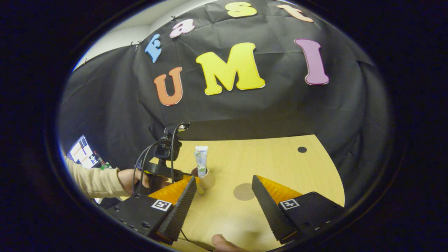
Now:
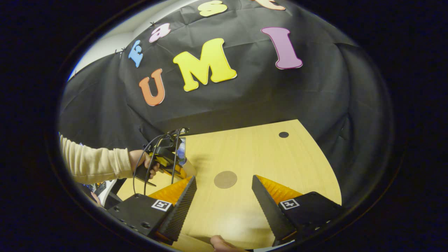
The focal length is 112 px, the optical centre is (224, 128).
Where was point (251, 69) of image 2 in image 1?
[280, 80]
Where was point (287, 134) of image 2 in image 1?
[305, 149]
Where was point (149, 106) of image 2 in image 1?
[162, 105]
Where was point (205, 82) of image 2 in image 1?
[229, 88]
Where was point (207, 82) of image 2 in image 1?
[232, 88]
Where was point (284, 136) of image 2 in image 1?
[303, 151]
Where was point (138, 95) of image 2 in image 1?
[152, 92]
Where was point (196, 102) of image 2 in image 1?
[216, 108]
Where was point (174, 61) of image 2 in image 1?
[197, 60]
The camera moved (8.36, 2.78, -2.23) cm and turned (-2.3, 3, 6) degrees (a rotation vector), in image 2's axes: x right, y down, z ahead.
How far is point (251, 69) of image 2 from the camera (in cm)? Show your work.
Match in image 1: (280, 80)
Lens distortion: too large to triangulate
Depth by eye ≈ 47.3 cm
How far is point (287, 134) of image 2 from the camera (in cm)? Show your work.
Match in image 1: (305, 149)
Lens distortion: too large to triangulate
Depth by eye ≈ 49.9 cm
